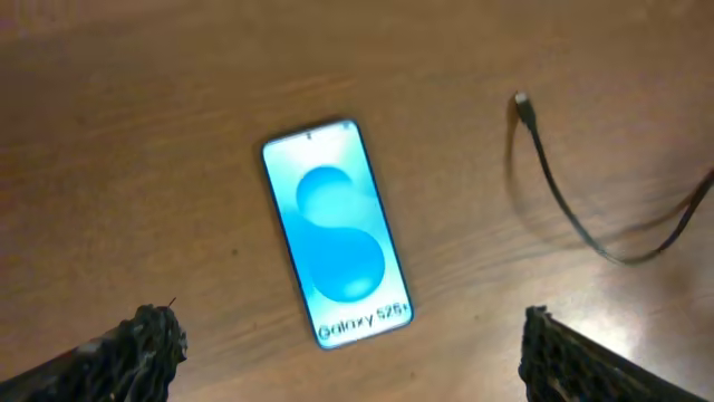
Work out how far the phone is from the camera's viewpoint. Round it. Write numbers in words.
Twenty-seven centimetres.

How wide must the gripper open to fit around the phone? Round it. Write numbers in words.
Seven centimetres.

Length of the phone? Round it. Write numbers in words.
Sixteen centimetres.

